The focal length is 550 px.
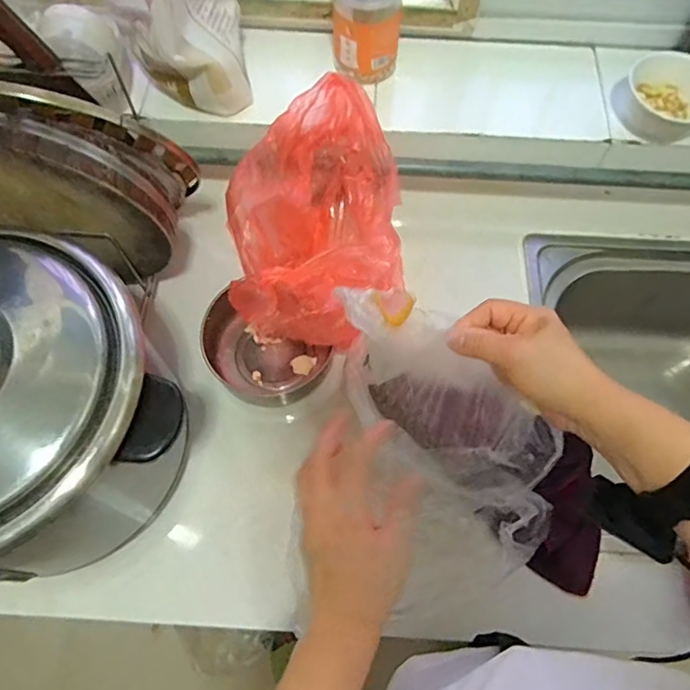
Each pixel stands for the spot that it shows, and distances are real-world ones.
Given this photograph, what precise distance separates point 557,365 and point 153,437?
30.9 centimetres

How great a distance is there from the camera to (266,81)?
2.739ft

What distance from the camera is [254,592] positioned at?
22.55 inches

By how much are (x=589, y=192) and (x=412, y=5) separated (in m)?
0.344

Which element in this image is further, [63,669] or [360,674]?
[63,669]

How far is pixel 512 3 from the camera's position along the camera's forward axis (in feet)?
2.359

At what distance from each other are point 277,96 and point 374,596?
738mm

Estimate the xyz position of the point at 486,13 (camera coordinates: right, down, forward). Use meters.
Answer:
(0.187, -0.441, 0.728)

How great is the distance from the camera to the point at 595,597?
1.821 feet

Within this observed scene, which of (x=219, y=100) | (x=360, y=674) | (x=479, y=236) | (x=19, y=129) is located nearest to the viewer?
(x=360, y=674)

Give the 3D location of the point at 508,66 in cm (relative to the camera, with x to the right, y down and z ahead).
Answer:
(24.5, -41.7, 82.1)

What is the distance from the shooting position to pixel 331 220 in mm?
670

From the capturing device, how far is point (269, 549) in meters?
0.593

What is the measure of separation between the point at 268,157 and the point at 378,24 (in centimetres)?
21.6

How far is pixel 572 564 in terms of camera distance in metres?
0.560

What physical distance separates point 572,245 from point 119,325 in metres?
0.571

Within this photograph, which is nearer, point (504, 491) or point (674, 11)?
point (504, 491)

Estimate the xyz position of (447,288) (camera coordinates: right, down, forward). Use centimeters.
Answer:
(13.2, -7.2, 70.8)

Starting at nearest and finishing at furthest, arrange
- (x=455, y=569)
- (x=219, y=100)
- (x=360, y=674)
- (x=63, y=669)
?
(x=360, y=674), (x=455, y=569), (x=219, y=100), (x=63, y=669)

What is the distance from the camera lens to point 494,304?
440 mm

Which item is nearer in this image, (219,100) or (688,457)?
(688,457)

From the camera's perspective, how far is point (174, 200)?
0.633 meters

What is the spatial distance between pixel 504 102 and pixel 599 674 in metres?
0.830
